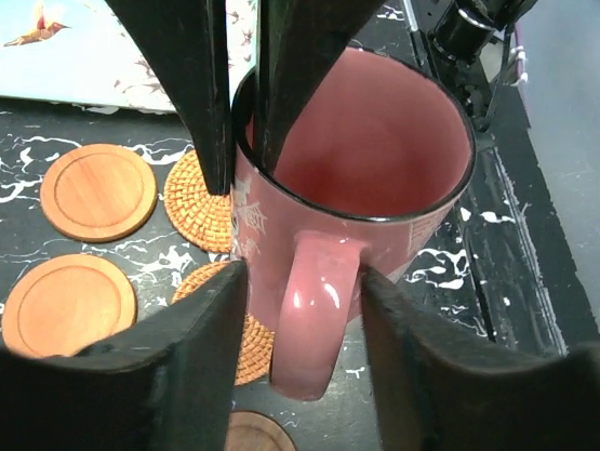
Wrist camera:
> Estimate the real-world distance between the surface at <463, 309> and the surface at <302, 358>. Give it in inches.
12.5 in.
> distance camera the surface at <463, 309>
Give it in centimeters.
39.0 cm.
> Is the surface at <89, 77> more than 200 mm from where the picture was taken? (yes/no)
Yes.
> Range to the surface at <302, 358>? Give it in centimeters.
11.5 cm.
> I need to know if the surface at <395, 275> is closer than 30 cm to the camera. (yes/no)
Yes.
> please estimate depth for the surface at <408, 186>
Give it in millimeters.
178 mm.
